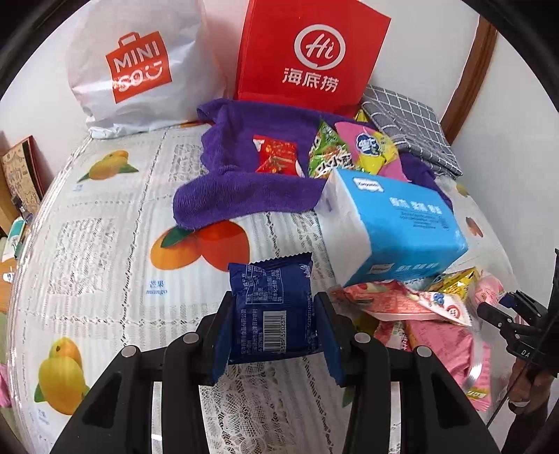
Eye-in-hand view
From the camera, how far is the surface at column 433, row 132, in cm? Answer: about 42.0 cm
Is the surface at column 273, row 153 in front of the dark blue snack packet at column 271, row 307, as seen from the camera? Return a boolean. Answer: false
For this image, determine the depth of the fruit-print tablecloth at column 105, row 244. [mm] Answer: about 145 mm
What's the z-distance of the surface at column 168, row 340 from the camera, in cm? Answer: about 12.0 cm
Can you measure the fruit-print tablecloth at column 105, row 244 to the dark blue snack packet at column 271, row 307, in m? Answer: about 0.156 m
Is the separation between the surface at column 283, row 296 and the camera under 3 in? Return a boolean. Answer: false
